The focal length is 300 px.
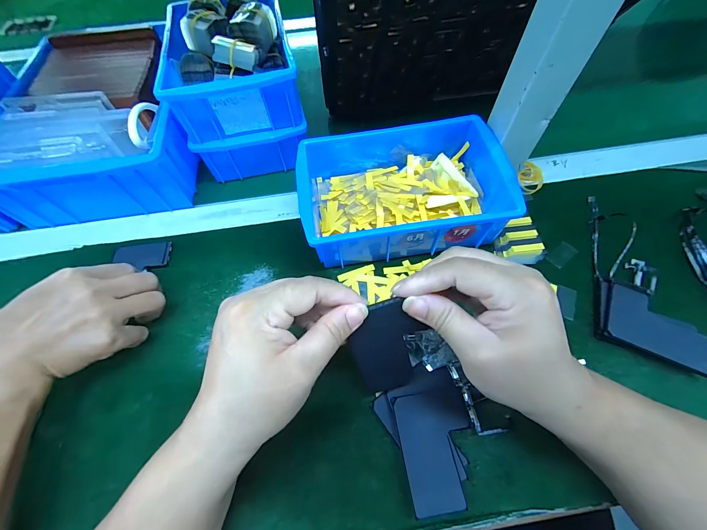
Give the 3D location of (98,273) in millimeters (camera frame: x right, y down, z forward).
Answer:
(-212, 7, 246)

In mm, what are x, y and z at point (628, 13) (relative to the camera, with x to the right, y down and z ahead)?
(1050, -962, 1134)

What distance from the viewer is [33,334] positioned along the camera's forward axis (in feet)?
0.68

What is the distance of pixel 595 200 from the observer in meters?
0.34

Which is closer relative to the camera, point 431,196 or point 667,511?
point 667,511

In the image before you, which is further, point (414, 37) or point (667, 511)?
point (414, 37)

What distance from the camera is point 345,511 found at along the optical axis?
8.41 inches

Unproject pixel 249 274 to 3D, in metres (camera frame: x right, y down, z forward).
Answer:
(-0.110, 0.010, 0.314)

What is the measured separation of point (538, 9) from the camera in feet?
0.74

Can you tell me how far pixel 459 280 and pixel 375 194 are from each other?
18.0 centimetres

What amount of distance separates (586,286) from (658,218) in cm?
13.1

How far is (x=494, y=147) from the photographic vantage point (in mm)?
292

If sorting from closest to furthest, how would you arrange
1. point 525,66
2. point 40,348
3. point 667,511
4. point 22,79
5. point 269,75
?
1. point 667,511
2. point 40,348
3. point 525,66
4. point 269,75
5. point 22,79

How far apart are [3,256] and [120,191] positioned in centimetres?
16.3

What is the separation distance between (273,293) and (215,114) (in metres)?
0.24

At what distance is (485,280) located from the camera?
0.517ft

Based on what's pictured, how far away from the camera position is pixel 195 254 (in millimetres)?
330

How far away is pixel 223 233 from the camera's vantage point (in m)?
0.34

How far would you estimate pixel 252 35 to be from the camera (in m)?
0.31

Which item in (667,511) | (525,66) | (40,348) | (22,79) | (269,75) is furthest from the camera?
(22,79)

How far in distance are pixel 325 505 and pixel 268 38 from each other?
1.441ft

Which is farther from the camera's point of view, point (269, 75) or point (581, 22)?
point (269, 75)

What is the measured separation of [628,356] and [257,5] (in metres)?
0.50
